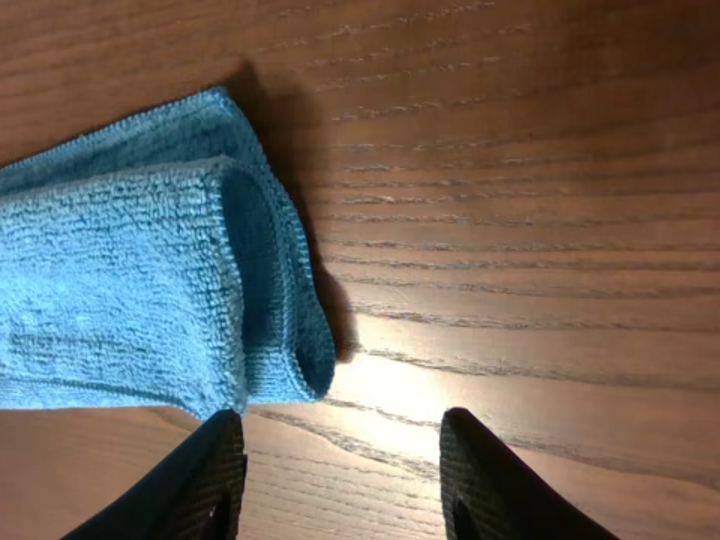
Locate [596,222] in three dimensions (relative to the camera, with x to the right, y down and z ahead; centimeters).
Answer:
(6.4, -1.3, 13.6)

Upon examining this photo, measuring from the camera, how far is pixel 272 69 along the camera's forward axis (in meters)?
0.152

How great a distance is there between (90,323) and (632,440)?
0.630 feet

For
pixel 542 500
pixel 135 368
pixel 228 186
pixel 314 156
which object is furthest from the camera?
pixel 135 368

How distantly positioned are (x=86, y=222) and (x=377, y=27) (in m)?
0.108

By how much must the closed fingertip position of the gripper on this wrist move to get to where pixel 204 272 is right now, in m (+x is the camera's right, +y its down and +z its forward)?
(-0.039, -0.034, 0.042)

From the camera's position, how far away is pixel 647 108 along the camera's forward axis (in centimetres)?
12.4

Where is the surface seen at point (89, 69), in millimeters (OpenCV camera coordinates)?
(-101, -75, 175)

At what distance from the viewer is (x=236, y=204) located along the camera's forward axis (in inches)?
5.53

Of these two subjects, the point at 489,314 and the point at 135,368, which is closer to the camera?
the point at 489,314

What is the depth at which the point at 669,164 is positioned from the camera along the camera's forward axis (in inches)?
4.96

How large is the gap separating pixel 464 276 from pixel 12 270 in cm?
16.7

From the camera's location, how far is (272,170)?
162 millimetres

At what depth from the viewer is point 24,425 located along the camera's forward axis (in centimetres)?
26.1

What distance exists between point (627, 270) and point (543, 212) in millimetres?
28

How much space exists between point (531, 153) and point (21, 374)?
9.07 inches

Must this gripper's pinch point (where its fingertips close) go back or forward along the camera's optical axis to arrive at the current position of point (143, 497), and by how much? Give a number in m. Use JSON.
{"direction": "back", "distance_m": 0.036}

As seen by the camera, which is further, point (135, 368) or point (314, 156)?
point (135, 368)

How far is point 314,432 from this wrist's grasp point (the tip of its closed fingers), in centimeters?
10.3

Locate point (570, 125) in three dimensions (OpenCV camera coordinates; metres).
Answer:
(0.055, -0.038, 0.130)

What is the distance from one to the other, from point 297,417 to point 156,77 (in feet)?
0.450

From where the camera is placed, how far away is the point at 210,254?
135 millimetres

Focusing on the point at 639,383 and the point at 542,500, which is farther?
the point at 639,383

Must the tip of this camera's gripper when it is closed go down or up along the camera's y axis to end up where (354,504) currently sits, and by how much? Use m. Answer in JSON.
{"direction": "down", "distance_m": 0.060}

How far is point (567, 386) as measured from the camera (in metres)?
0.153

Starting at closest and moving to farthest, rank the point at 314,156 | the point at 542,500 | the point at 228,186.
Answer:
the point at 542,500, the point at 228,186, the point at 314,156

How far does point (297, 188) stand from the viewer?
0.531 ft
